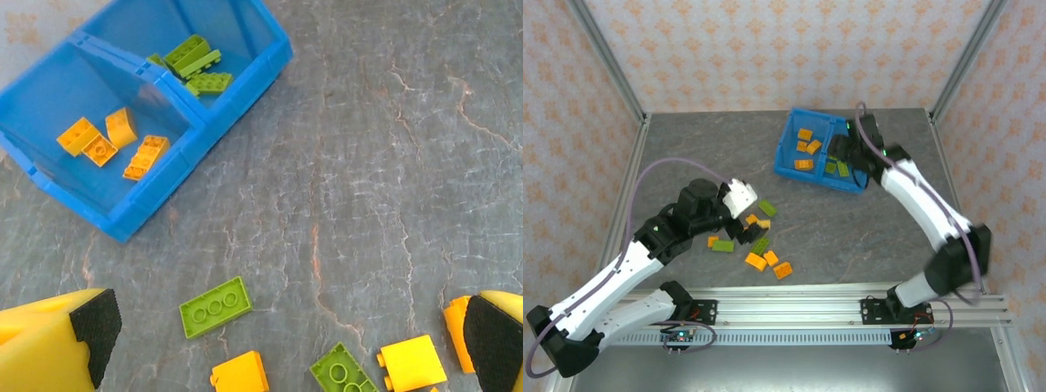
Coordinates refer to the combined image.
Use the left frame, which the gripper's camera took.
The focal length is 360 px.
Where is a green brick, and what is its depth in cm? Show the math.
Position in the image: (214, 306)
Edges: (183, 323), (247, 291)
Size in pixels = √((247 − 183)² + (323 − 291)²) = 72 px
Physical size ≈ 6.7 cm
Depth = focal length × physical size ÷ size in pixels = 360 × 6.7 ÷ 72 = 33.5 cm
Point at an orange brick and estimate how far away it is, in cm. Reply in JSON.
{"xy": [413, 361], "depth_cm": 26.4}
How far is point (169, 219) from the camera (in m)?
0.407
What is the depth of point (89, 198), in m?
0.400
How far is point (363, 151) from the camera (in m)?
0.390
